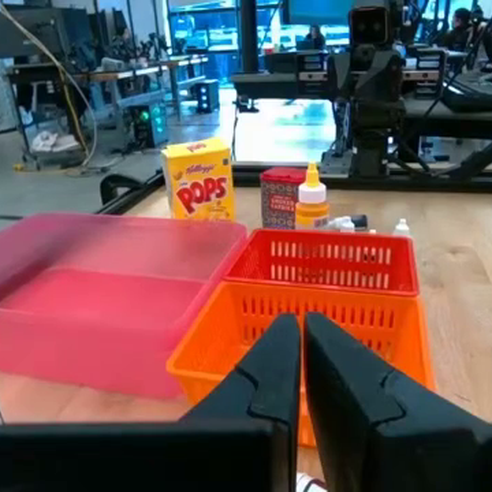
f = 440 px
### For the gripper to distance itself from the orange basket @ (381, 319), does it need to move left or right?
Left.

### The orange basket @ (381, 319) is fixed in place; which horizontal direction should the pink tray @ (78, 291) be shifted to reach it?
Right.

